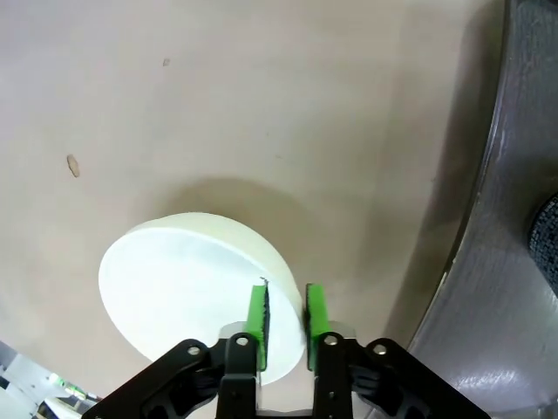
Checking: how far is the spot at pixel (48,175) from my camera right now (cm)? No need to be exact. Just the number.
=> 18
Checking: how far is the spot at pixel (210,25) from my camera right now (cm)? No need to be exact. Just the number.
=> 13
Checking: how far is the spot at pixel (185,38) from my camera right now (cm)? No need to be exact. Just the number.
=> 13
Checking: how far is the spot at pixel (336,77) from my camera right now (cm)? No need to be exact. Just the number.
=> 13
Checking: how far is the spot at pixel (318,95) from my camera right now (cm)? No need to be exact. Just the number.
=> 14
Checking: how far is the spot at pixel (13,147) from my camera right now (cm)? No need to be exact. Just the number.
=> 18
